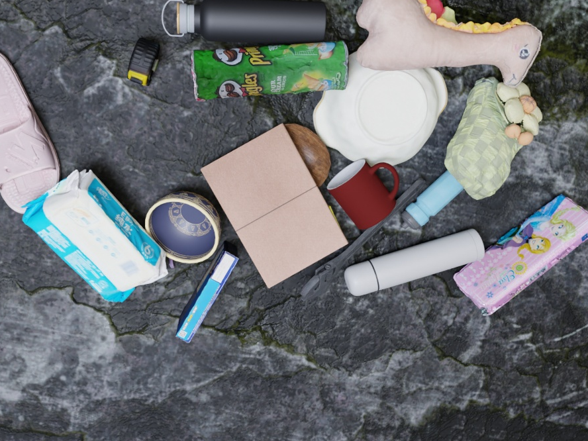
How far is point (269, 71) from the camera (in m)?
0.837
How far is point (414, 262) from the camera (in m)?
0.956
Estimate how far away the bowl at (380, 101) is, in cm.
92.6
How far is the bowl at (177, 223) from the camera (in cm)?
91.2
